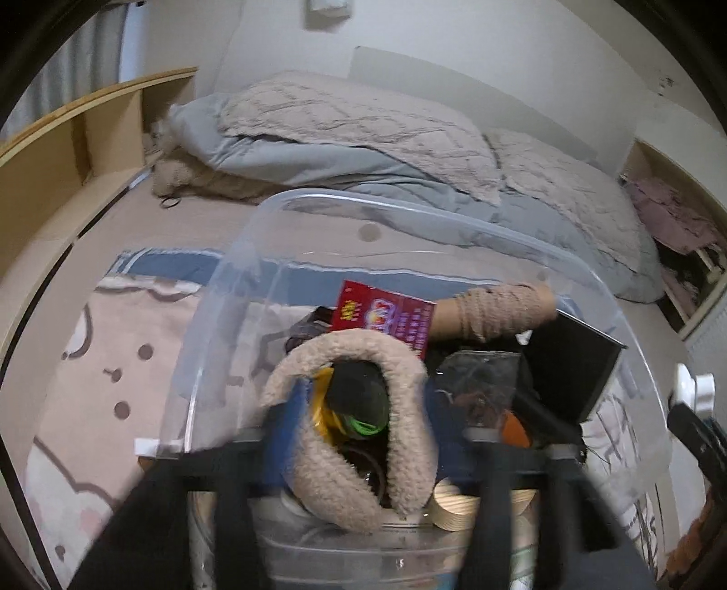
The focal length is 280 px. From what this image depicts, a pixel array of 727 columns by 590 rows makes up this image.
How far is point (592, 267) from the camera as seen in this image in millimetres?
639

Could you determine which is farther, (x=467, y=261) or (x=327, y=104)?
(x=327, y=104)

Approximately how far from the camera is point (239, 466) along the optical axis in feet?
0.214

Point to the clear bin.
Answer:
(454, 226)

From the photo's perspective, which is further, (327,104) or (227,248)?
(327,104)

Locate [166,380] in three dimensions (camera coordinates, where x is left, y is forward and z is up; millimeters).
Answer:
(236, 272, -85)

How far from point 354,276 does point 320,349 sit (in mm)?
104

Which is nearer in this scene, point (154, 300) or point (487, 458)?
point (487, 458)

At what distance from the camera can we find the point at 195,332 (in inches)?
4.57

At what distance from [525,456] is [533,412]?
198 millimetres

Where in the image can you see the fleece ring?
(400,435)

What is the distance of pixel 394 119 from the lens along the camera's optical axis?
1.737 feet

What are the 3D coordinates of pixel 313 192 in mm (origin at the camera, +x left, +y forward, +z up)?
(39, 211, 97)

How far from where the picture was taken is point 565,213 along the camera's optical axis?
62.1 cm

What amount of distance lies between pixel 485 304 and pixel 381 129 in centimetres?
48.1

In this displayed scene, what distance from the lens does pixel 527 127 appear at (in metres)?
0.780

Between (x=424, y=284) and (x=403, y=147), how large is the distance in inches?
16.22

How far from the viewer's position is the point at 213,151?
1.446ft

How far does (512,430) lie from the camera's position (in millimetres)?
212
